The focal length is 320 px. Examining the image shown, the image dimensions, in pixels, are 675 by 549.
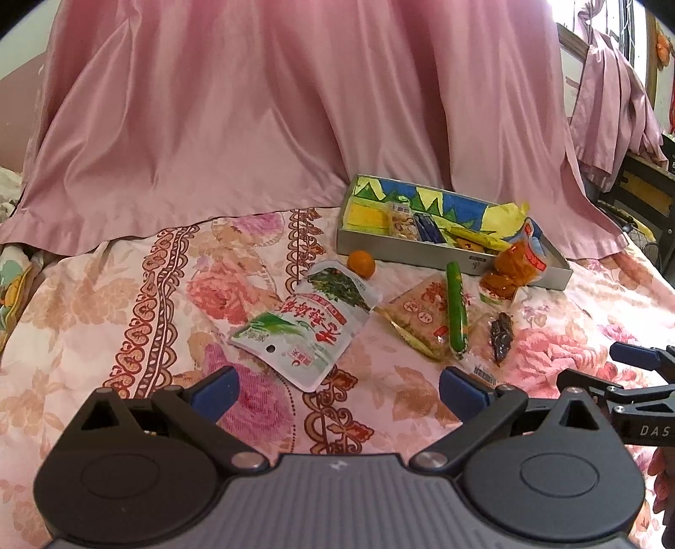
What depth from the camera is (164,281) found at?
0.305 meters

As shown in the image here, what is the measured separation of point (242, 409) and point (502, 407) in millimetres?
183

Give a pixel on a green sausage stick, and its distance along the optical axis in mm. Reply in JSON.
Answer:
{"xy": [456, 310], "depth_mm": 287}

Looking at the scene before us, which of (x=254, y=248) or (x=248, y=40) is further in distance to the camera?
(x=248, y=40)

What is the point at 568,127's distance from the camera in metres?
0.503

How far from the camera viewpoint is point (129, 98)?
0.320m

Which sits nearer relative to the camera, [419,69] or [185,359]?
[185,359]

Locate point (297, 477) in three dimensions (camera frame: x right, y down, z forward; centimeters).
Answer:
(-0.8, 3.7, 5.4)

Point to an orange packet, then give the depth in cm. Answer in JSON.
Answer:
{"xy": [517, 263], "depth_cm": 33.5}

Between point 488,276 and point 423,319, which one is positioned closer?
point 423,319

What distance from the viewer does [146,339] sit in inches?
9.68

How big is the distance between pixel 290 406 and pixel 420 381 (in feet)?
0.368

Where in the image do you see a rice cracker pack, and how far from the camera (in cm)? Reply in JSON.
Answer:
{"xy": [426, 317], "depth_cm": 29.7}

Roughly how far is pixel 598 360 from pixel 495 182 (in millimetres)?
432

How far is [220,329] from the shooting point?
0.273 meters

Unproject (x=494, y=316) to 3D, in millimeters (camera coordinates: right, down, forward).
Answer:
(180, 28, 331)

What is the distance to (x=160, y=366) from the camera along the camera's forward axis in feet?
0.747

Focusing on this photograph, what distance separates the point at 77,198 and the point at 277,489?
1.751ft

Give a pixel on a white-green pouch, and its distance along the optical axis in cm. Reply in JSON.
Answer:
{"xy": [307, 325], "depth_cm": 27.2}

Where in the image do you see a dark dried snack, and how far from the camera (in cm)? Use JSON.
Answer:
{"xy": [501, 335], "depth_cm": 30.6}

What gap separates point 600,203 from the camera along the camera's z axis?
622mm

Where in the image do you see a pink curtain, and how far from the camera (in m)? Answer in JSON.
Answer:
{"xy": [295, 105], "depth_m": 0.504}

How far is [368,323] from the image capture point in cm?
30.7
